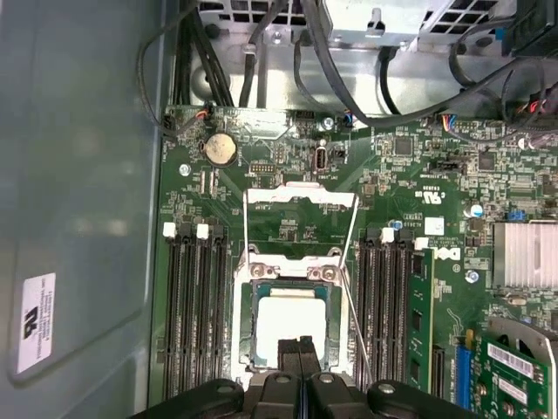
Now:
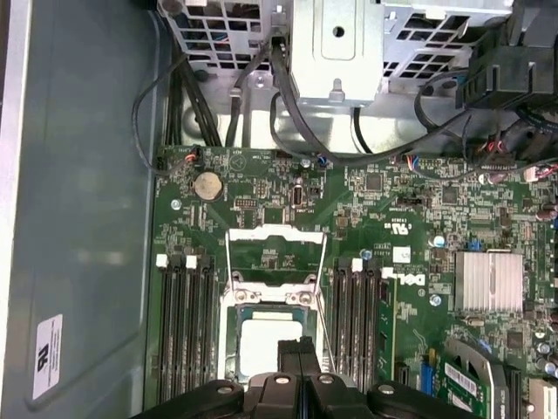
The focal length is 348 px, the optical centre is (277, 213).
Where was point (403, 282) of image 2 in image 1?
[436, 256]
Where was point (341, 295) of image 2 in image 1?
[368, 270]
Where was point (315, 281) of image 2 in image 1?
[340, 254]
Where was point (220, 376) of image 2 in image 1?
[233, 361]
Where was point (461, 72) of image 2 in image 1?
[502, 23]
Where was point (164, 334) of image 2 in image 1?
[171, 313]
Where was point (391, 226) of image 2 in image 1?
[422, 195]
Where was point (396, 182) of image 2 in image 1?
[427, 146]
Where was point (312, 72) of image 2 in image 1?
[347, 0]
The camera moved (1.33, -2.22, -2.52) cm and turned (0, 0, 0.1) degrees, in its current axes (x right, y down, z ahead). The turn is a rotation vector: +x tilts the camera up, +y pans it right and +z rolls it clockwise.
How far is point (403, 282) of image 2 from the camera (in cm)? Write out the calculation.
Same point in image 1: (436, 256)
Lens distortion: small
With the camera's turn undone = (436, 256) rotated by (0, 0, -0.1) degrees = (436, 256)
Disparity in x = 436 − 403 = 33 px
Pixels from centre = 436 − 277 = 159 px
Depth = (focal length × move right − pixels from centre × move ahead) ÷ disparity = (348 × 1.33 − 159 × (-2.52)) ÷ 33 = (462.84 − (-400.68)) ÷ 33 = 863.52 ÷ 33 = 26.2 cm
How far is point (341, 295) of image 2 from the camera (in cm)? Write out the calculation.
Same point in image 1: (368, 270)
Lens distortion: small
With the camera's turn undone = (368, 270) rotated by (0, 0, -0.1) degrees = (368, 270)
Disparity in x = 368 − 341 = 27 px
Pixels from centre = 368 − 277 = 91 px
Depth = (focal length × move right − pixels from centre × move ahead) ÷ disparity = (348 × 1.33 − 91 × (-2.52)) ÷ 27 = (462.84 − (-229.32)) ÷ 27 = 692.16 ÷ 27 = 25.6 cm
